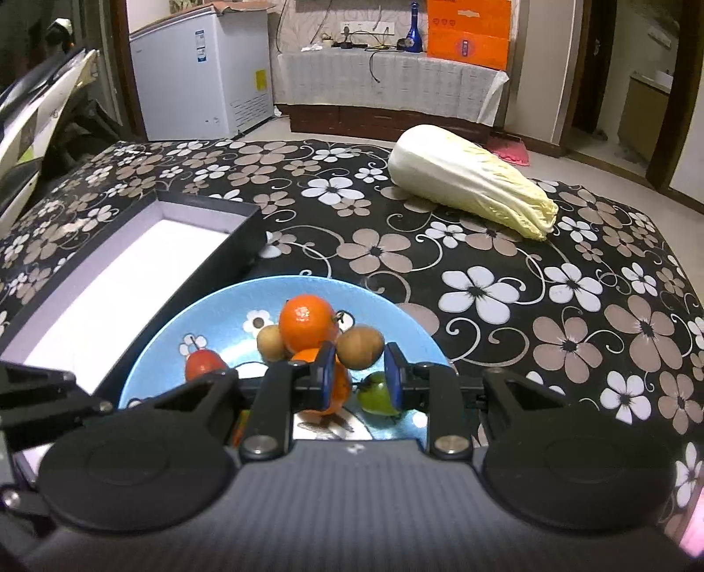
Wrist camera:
Someone directly behind the camera, looking where it looks, wants to face the box located at [465, 30]. Should they turn right or left?
Right.
If the goal is to get the box located at [465, 30] farther from the photo's vertical midline, should I tap its left or right side?
Left.
